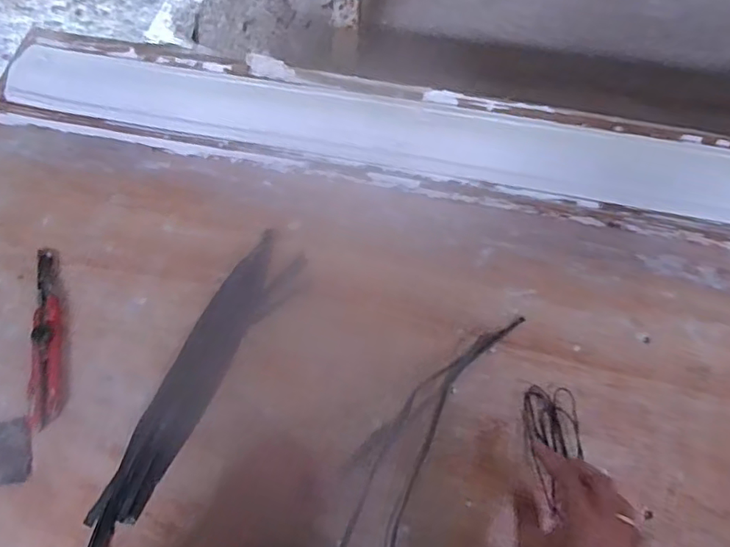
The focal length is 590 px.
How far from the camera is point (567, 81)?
1.899 meters

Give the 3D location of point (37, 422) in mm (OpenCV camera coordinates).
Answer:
(-316, 144, 534)

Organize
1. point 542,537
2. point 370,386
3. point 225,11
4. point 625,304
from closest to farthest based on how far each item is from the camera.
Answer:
point 542,537
point 370,386
point 625,304
point 225,11

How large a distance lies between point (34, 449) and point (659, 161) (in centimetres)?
68.0

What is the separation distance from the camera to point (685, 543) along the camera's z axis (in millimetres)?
554

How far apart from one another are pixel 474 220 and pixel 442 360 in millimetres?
170

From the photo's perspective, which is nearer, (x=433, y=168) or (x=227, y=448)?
(x=227, y=448)

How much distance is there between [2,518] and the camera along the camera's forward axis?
510 mm

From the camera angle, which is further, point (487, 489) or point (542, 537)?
point (487, 489)

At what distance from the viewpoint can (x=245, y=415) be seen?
0.560m

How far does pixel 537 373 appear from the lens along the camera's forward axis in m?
0.602

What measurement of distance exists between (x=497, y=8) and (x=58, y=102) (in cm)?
179.8

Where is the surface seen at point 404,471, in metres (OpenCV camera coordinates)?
(0.034, 0.181, 0.549)

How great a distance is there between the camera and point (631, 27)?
2.024 metres

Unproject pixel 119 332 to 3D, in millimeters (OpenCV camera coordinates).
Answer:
(-252, 61, 576)

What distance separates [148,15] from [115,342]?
5.472 feet

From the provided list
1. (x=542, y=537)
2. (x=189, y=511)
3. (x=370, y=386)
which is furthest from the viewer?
(x=370, y=386)

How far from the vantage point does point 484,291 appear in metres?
0.631

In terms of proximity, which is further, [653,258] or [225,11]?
[225,11]

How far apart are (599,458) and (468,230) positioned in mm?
257

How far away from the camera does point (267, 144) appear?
2.035 ft

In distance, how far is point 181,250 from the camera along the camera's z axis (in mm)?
629

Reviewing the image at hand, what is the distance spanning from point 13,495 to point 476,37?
5.905 ft
